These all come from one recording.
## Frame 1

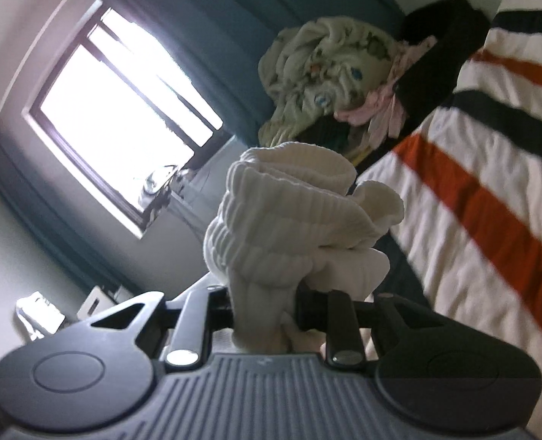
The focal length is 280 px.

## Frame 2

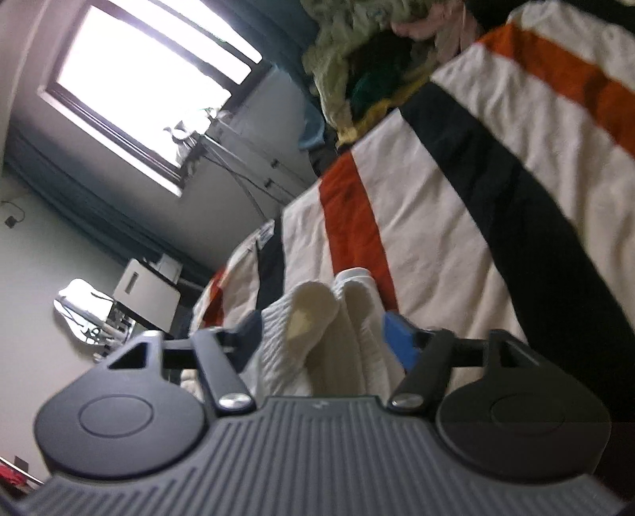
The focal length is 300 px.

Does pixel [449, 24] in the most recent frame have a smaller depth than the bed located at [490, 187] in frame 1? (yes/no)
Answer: no
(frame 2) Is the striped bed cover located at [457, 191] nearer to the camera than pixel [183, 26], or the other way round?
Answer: the striped bed cover located at [457, 191]
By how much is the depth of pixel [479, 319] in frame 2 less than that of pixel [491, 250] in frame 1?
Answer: 0.3 ft
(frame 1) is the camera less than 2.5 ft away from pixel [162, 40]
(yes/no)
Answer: no
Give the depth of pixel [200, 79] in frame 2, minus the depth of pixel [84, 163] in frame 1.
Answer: -1.2 ft
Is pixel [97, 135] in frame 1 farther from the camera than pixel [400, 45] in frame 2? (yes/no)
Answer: yes
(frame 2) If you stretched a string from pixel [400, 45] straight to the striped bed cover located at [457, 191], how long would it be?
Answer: ~3.1 ft
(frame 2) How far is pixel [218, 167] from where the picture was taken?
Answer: ~5.7 ft
